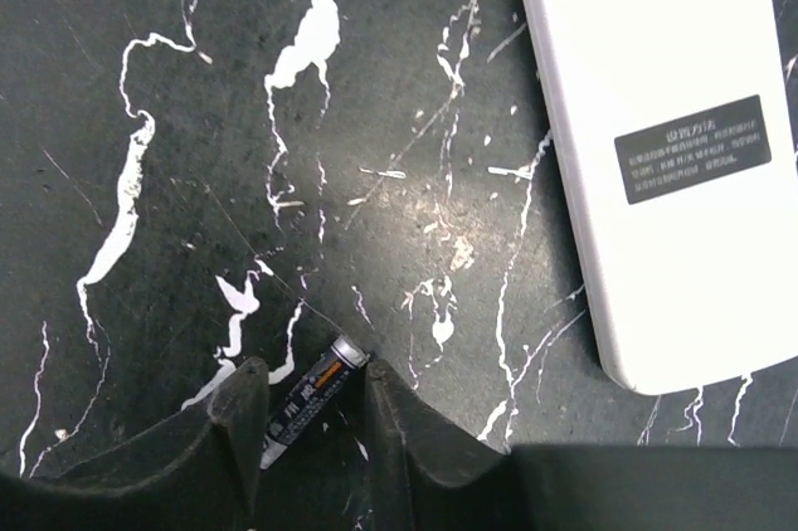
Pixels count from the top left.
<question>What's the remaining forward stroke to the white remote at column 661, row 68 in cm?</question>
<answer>Approx. 4.3 centimetres</answer>
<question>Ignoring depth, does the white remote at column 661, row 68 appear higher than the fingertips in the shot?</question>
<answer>Yes</answer>
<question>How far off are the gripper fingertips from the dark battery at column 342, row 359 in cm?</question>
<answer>Approx. 0.9 centimetres</answer>
